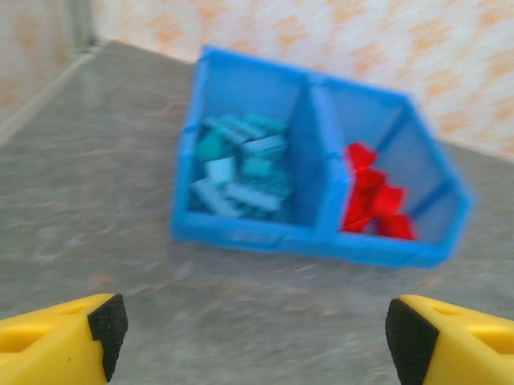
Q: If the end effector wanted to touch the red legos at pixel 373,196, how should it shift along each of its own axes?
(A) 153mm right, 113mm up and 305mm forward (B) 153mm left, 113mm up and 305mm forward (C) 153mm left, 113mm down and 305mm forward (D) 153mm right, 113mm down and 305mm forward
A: (D) 153mm right, 113mm down and 305mm forward
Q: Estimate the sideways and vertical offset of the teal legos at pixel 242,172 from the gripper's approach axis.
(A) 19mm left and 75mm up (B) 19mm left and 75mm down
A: (B) 19mm left and 75mm down
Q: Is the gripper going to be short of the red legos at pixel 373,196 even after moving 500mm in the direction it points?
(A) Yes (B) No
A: (B) No
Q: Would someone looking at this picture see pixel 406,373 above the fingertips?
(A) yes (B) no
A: (B) no
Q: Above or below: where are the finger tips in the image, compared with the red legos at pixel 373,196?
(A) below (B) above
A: (A) below
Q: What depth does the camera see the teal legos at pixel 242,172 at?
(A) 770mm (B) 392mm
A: (B) 392mm
